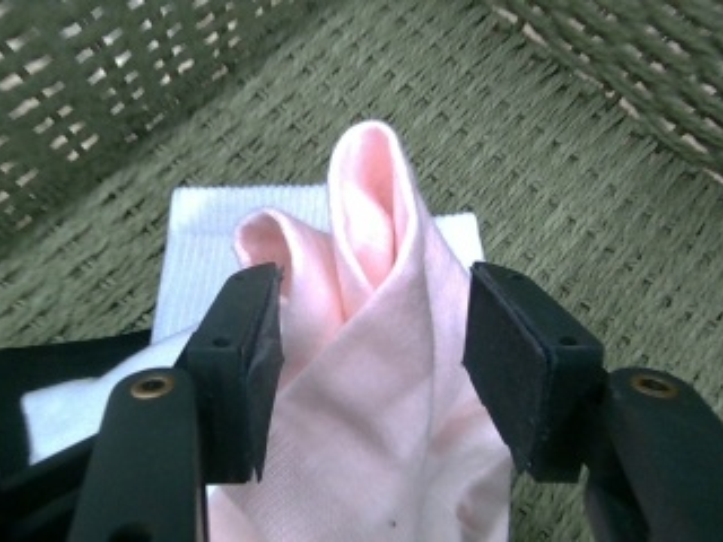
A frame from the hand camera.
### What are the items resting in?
A green woven basket

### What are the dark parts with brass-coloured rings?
Gripper fingers

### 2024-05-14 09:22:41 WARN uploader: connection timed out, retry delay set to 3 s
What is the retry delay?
3 s

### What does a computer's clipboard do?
It temporarily holds copied or cut data so that it can be pasted elsewhere.

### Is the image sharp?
No, it looks slightly soft and blurry.

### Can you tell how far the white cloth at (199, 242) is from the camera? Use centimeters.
17.4

